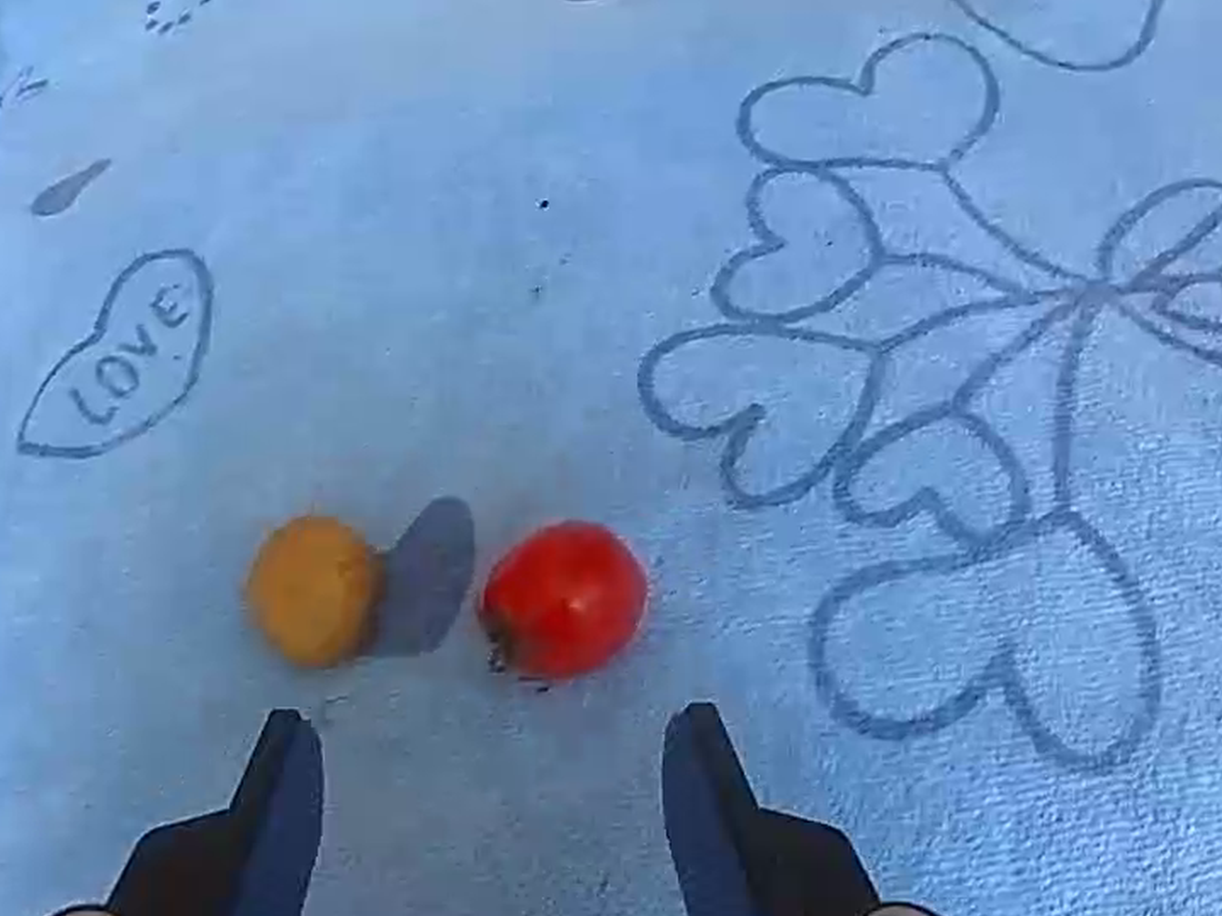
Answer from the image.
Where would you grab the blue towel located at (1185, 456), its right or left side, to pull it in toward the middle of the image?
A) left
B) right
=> A
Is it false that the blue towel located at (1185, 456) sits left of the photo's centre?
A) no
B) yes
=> B
